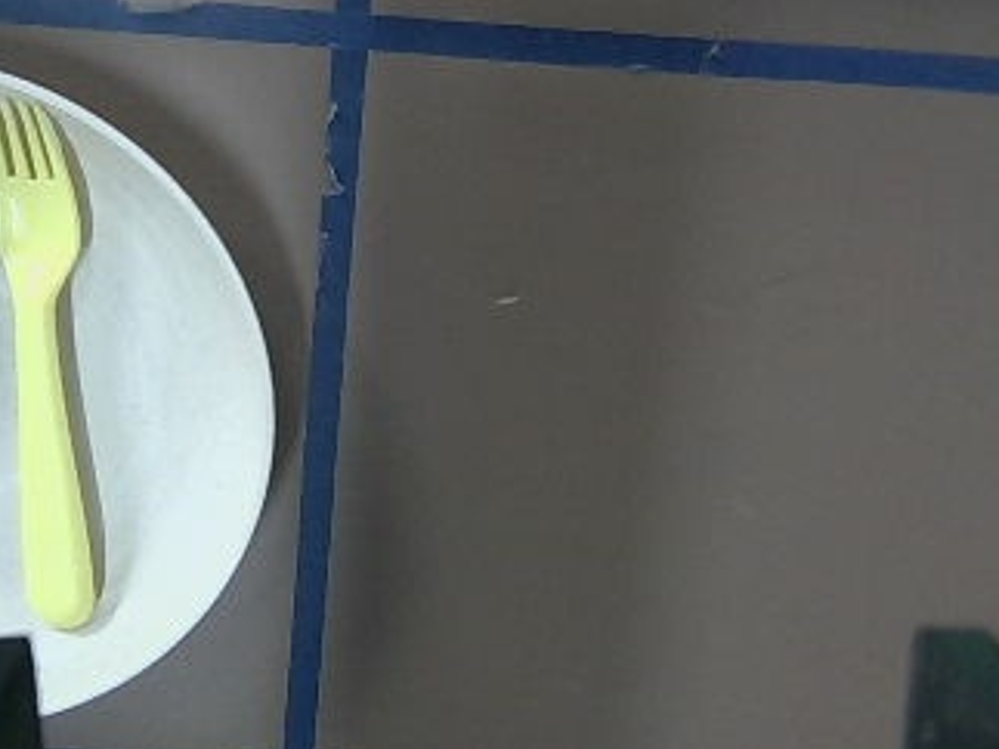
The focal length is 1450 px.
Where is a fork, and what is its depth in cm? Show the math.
Position in the image: (41, 242)
Edge pixels: (27, 101), (72, 625)
Apparent size = sqrt((72 - 27)^2 + (625 - 101)^2) = 526 px
Real size: about 15.6 cm
Depth = focal length * real size / apparent size = 1450 * 15.6 / 526 = 43.0 cm
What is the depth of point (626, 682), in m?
0.454
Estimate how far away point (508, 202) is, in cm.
41.0
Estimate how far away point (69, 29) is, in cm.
39.7
